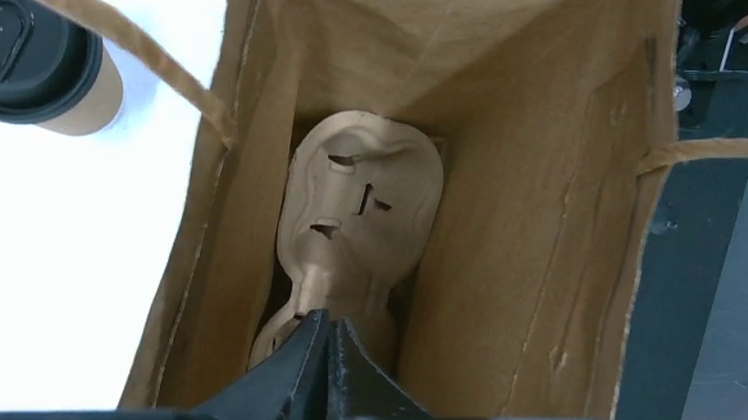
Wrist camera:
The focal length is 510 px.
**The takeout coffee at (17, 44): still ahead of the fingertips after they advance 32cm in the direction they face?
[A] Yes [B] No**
[B]

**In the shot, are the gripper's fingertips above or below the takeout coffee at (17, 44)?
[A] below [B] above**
[A]

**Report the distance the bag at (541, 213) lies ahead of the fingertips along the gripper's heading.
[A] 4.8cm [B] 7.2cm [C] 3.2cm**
[A]

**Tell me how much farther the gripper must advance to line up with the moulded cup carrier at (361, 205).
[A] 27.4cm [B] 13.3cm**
[B]

